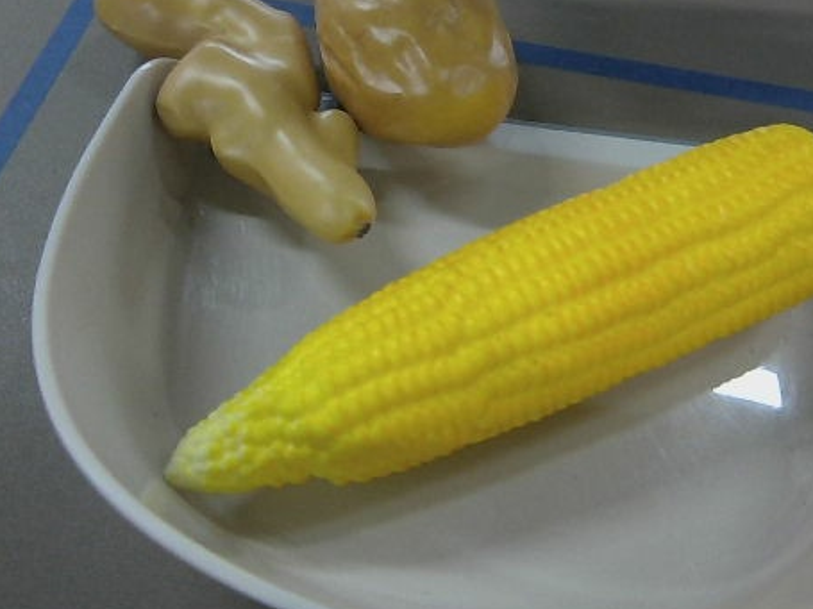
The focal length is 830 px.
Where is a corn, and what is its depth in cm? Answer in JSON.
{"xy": [629, 274], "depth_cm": 19.3}
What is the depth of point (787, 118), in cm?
28.5
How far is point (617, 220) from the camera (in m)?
0.20
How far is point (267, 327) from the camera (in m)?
0.23
